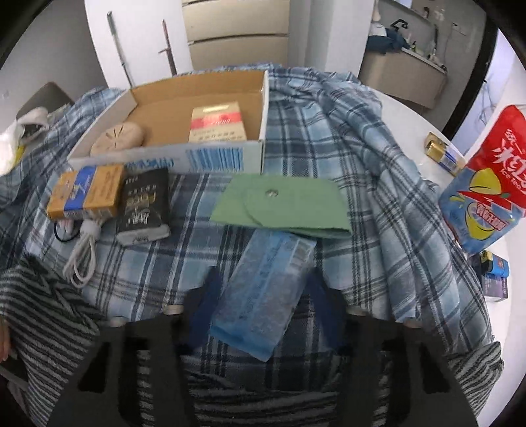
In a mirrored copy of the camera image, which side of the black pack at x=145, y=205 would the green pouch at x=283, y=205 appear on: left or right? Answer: Left.
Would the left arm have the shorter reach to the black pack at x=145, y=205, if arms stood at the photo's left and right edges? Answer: Yes.
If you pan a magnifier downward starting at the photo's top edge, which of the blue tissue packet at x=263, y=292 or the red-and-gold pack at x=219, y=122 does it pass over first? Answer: The red-and-gold pack.
